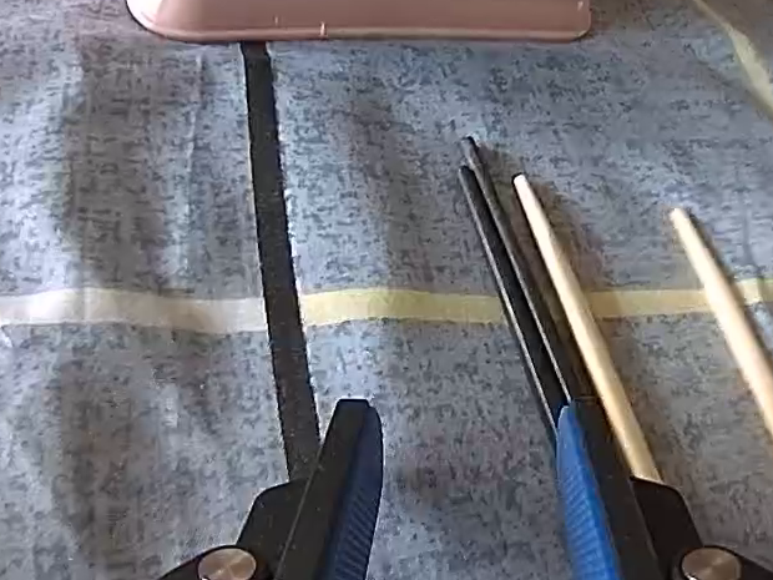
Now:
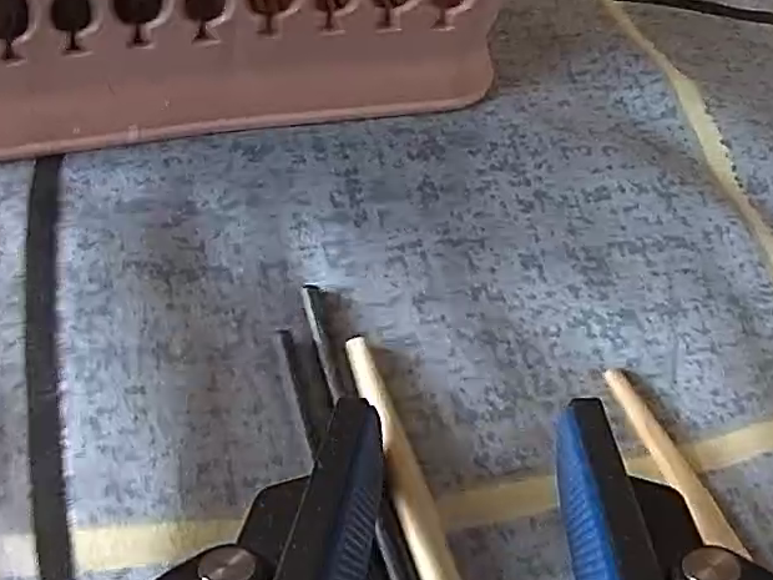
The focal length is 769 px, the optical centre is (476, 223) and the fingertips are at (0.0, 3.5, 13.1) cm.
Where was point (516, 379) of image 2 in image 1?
[630, 222]
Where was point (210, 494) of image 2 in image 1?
[411, 271]
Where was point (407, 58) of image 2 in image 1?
out of view
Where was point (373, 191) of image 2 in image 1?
[514, 85]
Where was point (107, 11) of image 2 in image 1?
out of view
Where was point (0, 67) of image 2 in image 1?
out of view
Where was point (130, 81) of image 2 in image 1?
out of view
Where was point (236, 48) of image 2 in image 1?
out of view
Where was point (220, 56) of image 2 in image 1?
out of view
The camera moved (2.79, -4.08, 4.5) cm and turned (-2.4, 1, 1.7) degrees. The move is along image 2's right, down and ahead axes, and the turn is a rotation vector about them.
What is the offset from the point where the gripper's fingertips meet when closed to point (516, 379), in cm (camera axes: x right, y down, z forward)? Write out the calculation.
In image 1: (630, 222)
Lens distortion: small
With the camera's turn undone = (630, 222) rotated by (2.4, -1, -1.7) degrees = (616, 185)
Shift in y = 185 − 379 = -194 px
Pixels from centre = 185 − 223 = -38 px
Depth = (focal length × move down − pixels from centre × move ahead) ÷ shift = (769 × (-4.08) − (-38) × 4.5) ÷ (-194) = (-3137.52 − (-171)) ÷ (-194) = -2966.52 ÷ (-194) = 15.3 cm
Right of the camera = (x − centre x) × depth ÷ focal length = (516 − 476) × 15.3 ÷ 769 = 0.8 cm
Down from the camera = (y − centre y) × depth ÷ focal length = (379 − 223) × 15.3 ÷ 769 = 3.1 cm
Offset = (right, down, depth) − fingertips = (0.8, 3.1, 15.3) − (0.0, 3.5, 13.1) = (0.8, -0.4, 2.2) cm
Between the fingers? no
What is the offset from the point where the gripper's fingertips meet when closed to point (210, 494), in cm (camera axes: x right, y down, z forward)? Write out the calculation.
In image 1: (411, 271)
Lens distortion: too large to triangulate
Depth ≈ 11.7 cm
Right of the camera ≈ -4.4 cm
Down from the camera ≈ 4.5 cm
Offset = (right, down, depth) − fingertips = (-4.4, 4.5, 11.7) − (0.0, 3.5, 13.1) = (-4.4, 1.0, -1.4) cm
Between the fingers? maybe
